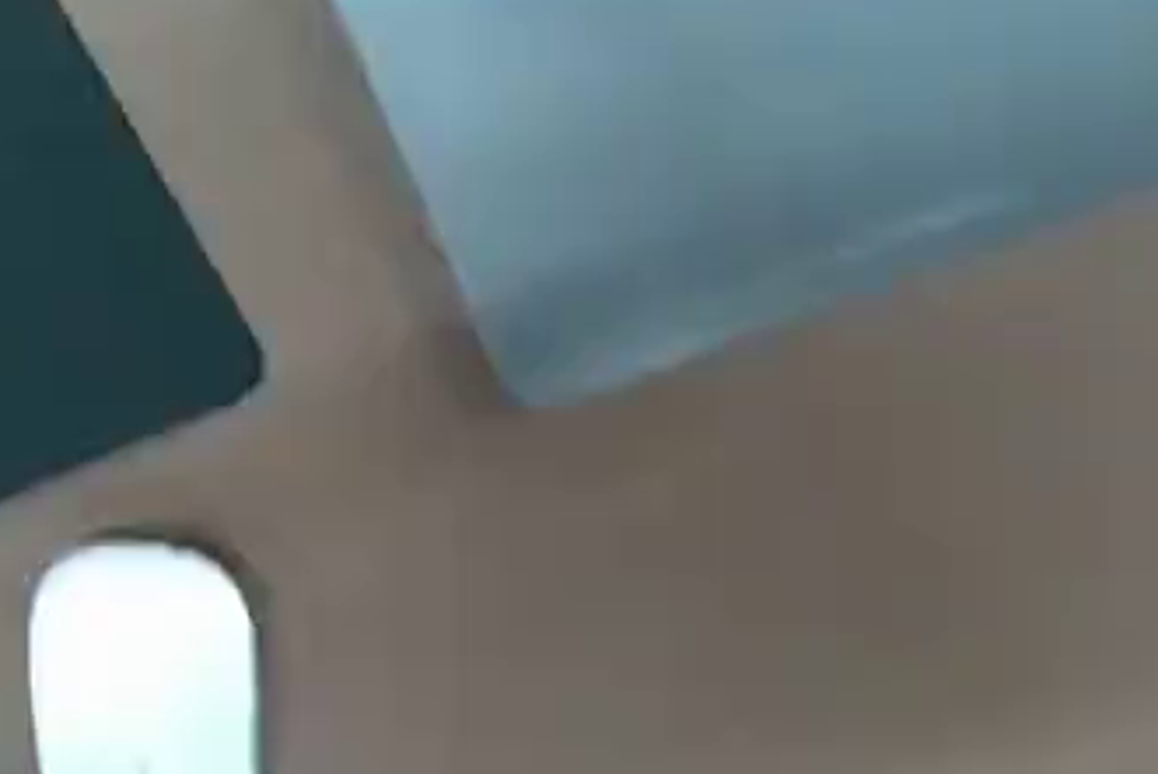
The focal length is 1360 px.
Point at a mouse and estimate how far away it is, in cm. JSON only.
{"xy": [148, 709], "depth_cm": 36.8}
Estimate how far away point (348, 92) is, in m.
0.30
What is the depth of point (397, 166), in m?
0.31
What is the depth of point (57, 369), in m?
0.33
